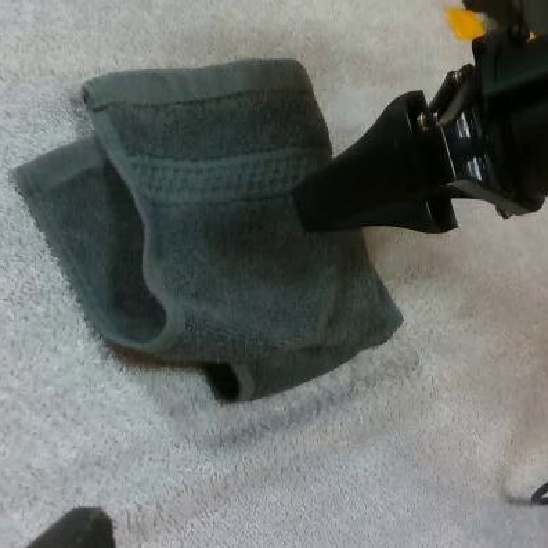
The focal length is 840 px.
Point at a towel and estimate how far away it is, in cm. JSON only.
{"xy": [165, 213], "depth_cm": 39.5}
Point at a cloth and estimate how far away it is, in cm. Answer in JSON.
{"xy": [335, 519], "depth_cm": 41.7}
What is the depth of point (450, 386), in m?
0.507
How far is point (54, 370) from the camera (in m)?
0.355
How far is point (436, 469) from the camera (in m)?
0.474
